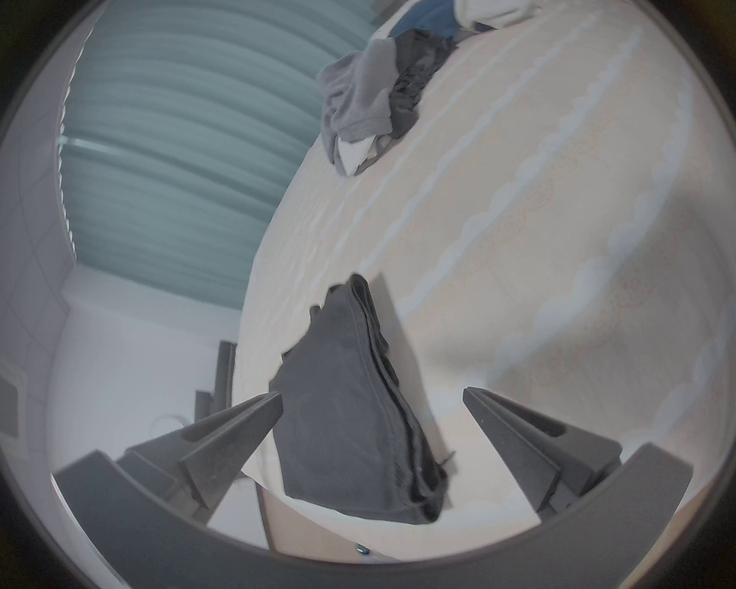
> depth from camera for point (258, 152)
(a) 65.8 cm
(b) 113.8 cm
b
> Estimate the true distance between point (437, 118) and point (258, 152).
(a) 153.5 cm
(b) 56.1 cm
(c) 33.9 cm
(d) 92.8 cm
a
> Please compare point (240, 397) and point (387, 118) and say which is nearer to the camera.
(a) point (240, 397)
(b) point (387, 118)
b
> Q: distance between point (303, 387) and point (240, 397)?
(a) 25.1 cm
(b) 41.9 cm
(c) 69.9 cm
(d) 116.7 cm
c
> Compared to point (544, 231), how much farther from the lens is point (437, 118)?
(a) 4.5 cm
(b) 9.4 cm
b
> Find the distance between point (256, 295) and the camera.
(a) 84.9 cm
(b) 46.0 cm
a
